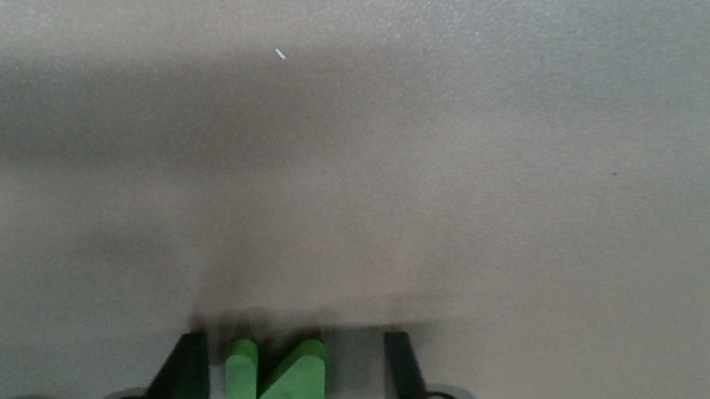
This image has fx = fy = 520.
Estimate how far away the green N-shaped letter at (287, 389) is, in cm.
15.2
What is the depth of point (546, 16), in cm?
13.2
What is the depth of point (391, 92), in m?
0.136
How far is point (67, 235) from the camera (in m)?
0.145
